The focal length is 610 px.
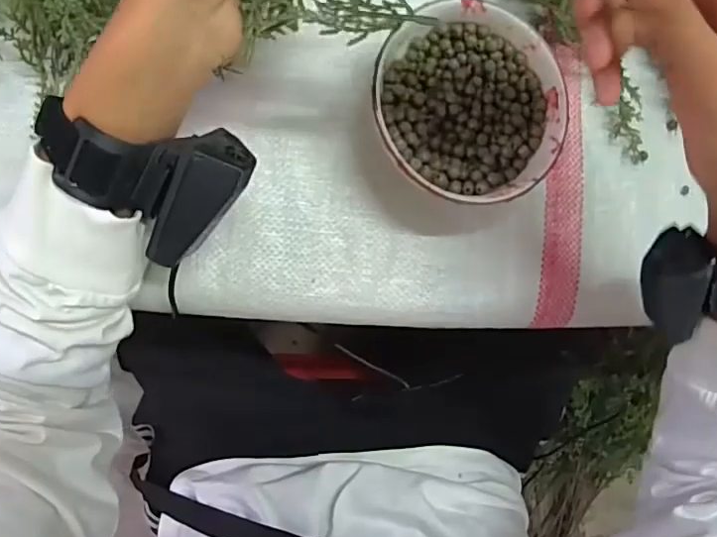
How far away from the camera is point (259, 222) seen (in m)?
0.345

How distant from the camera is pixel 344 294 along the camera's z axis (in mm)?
358

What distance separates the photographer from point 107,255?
270 mm

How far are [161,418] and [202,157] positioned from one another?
0.396 meters

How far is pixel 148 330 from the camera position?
580mm

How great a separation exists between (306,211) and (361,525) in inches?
10.48

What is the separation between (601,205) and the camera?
15.15 inches

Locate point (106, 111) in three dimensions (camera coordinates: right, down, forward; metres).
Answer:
(-0.106, -0.065, 0.237)

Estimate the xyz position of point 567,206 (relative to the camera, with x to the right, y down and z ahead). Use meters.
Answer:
(0.137, -0.037, 0.382)

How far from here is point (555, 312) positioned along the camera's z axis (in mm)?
385

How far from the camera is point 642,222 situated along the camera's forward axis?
0.394 m

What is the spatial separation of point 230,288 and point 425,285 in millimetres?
116

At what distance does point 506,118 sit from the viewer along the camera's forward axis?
0.335 m

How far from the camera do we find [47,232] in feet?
0.836

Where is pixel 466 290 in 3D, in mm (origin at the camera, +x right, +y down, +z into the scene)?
(66, 14, 372)

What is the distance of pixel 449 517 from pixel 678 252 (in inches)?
12.48
